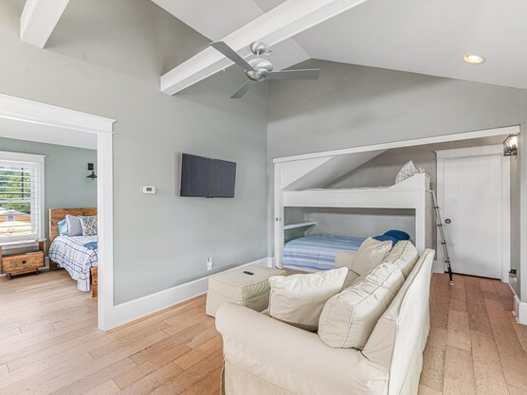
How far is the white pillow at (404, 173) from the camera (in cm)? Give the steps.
Edge pixels: (394, 180), (416, 168)
Physical span ≈ 35.3 cm
Span in the image = √((416 - 394)² + (180 - 168)²) = 25 px
Focal length ≈ 260 px
Depth = focal length × physical span / span in the image = 260 × 35.3 / 25 = 367.1 cm
